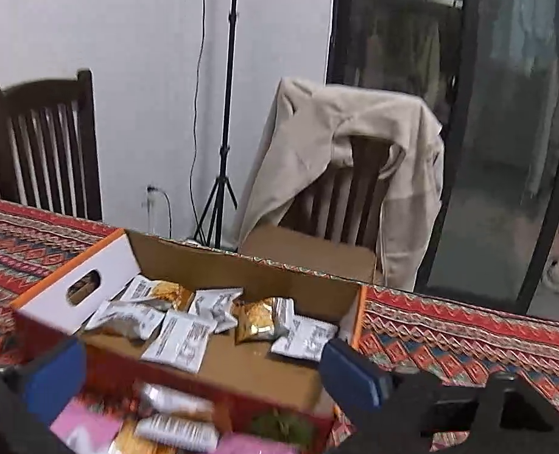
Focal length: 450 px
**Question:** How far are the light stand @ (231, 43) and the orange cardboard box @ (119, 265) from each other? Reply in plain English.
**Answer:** Estimated: 1.4 m.

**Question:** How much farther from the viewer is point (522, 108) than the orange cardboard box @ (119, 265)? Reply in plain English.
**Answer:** 1.3 m more distance.

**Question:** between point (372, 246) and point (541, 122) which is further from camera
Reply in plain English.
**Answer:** Point (541, 122).

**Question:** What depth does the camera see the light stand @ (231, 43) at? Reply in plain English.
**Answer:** The light stand @ (231, 43) sits about 1.7 m away.

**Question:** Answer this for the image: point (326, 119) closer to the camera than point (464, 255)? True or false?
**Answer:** true

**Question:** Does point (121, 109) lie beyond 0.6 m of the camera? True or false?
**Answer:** true

